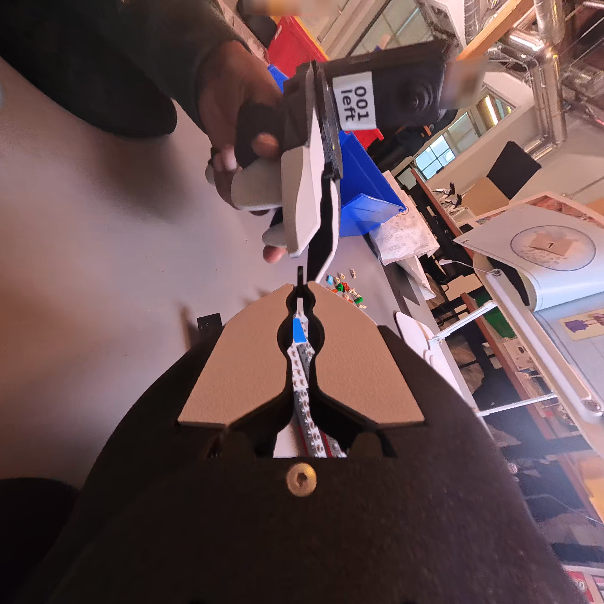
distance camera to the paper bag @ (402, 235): 555 mm
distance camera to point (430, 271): 2576 mm
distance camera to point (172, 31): 174 mm
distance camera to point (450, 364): 543 mm
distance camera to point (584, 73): 3032 mm
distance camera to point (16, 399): 110 mm
